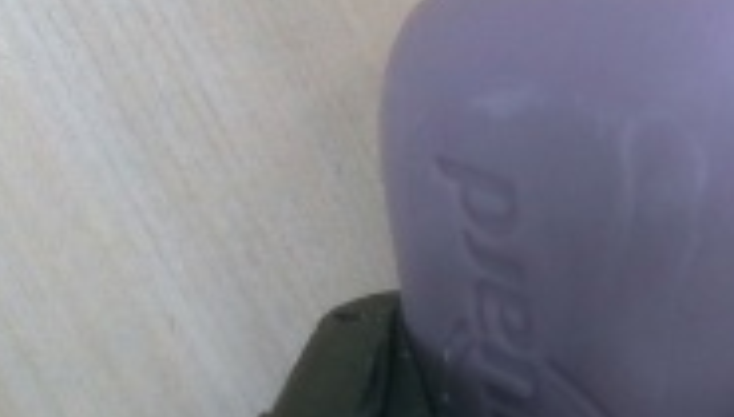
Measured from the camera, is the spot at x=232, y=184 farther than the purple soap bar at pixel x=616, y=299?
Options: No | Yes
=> Yes
